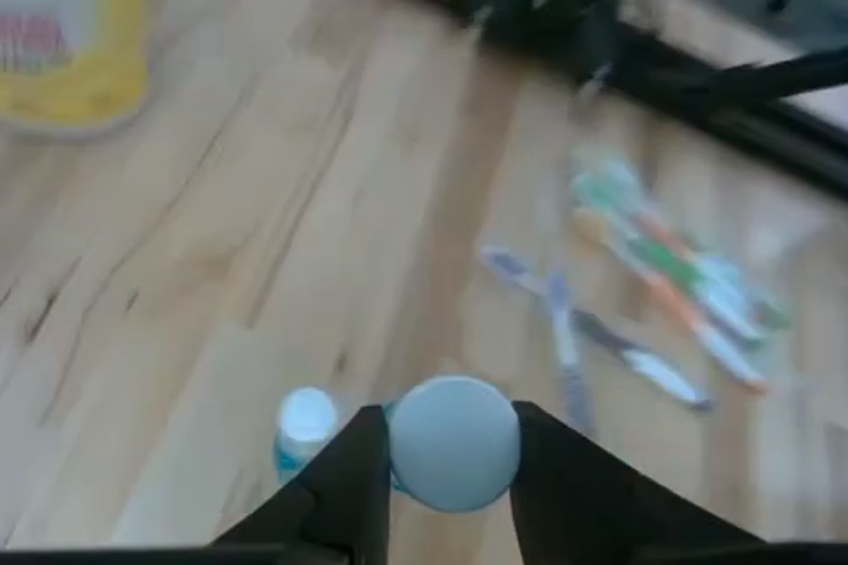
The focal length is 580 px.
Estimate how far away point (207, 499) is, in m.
0.28
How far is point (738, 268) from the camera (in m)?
0.45
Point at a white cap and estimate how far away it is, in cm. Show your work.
Pixel: (307, 419)
Edge pixels: (280, 446), (328, 398)
Span in pixels = √((328 - 280)² + (446 - 398)²) = 68 px
True span ≈ 2.6 cm
Distance from the camera = focal length × true span / span in pixels = 580 × 2.6 / 68 = 22.2 cm
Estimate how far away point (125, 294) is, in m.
0.31
